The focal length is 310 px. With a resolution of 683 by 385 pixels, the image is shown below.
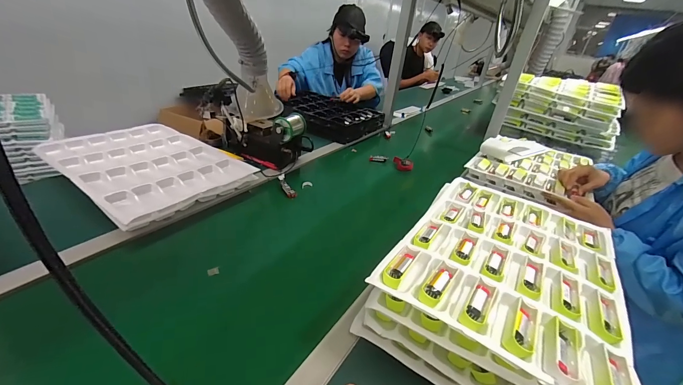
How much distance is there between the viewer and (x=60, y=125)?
1.428 m

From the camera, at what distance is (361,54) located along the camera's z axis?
1.575 metres

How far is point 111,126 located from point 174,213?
1.314 m

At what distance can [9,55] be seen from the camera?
4.083ft

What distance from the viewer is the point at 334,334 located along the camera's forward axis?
0.459 metres

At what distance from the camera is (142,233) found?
1.973 feet

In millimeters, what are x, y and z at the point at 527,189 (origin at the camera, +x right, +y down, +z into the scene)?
(502, -7, 834)

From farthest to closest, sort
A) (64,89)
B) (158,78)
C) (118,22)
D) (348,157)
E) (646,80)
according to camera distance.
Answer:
(158,78) > (118,22) > (64,89) > (348,157) > (646,80)

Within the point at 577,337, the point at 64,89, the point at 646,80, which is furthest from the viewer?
the point at 64,89

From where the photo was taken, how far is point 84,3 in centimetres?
144.2

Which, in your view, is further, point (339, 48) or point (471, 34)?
point (471, 34)

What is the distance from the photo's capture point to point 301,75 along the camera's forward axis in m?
1.455

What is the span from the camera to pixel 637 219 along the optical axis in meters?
0.707

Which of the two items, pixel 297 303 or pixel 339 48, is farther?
pixel 339 48

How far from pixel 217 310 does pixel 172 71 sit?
6.134ft

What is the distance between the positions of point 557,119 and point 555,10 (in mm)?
628

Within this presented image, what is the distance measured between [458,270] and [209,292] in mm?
483

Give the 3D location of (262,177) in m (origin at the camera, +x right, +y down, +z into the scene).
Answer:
(-0.211, -0.041, 0.833)

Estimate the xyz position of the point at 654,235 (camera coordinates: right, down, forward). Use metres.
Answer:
(0.682, 0.094, 0.674)

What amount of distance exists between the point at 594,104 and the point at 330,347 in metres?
1.343

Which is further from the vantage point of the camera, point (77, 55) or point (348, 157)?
point (77, 55)

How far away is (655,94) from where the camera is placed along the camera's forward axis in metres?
0.632

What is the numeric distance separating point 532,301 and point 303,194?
2.227ft
